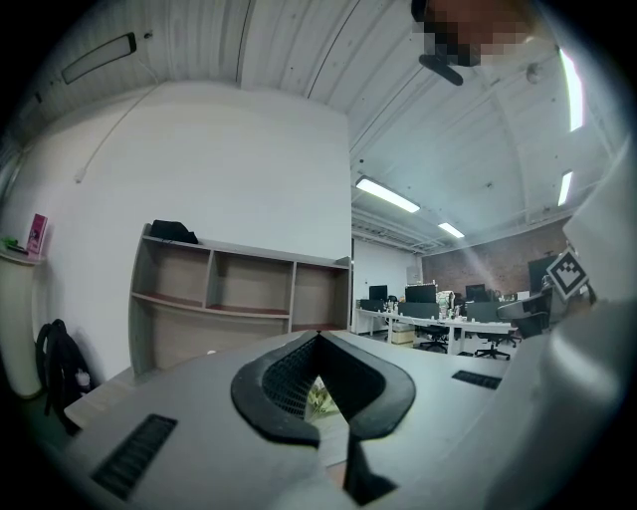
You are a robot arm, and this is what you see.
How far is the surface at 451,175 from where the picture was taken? 1768 mm
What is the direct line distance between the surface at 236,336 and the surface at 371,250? 4451 mm
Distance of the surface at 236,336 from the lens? 549 mm
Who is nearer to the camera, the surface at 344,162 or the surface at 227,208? The surface at 227,208
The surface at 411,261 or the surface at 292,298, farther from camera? The surface at 411,261
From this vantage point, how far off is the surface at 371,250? 4507 mm
